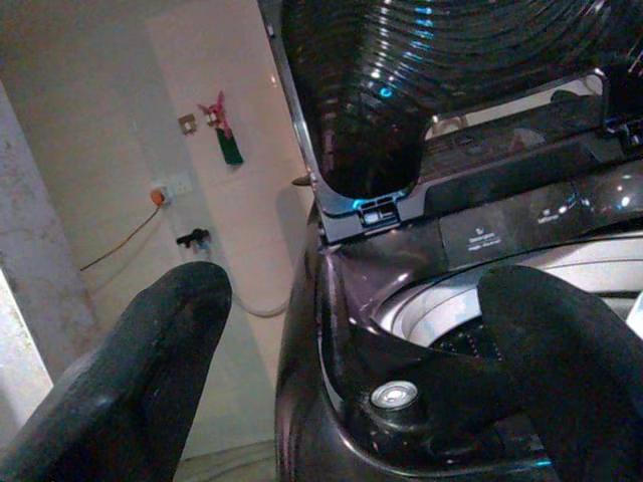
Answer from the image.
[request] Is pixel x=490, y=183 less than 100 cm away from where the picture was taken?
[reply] yes
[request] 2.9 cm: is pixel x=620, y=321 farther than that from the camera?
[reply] yes
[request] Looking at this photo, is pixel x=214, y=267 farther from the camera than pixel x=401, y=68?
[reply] no
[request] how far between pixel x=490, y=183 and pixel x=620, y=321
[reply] About 50.0 cm.
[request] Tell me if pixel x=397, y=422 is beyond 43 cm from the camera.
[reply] no
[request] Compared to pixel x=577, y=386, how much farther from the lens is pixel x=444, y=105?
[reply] It's 41.2 cm deeper.
